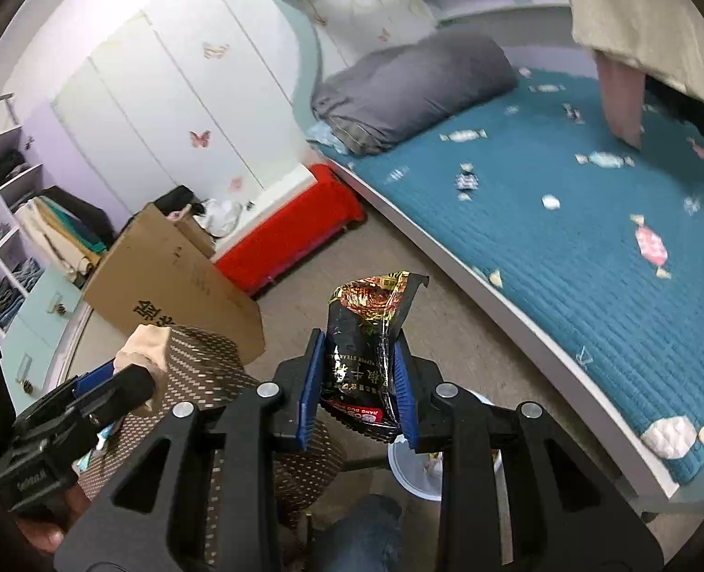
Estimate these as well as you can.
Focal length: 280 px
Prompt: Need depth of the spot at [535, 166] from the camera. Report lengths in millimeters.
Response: 568 millimeters or so.

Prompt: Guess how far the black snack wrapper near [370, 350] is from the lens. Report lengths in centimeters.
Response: That's 11.1 centimeters.

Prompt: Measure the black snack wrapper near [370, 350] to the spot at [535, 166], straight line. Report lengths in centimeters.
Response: approx 72.8 centimeters

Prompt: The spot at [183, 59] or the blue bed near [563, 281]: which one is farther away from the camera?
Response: That's the spot at [183, 59].

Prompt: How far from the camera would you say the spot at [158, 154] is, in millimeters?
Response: About 1170 millimeters from the camera.

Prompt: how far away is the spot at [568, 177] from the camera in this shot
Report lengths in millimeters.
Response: 492 millimeters or so.

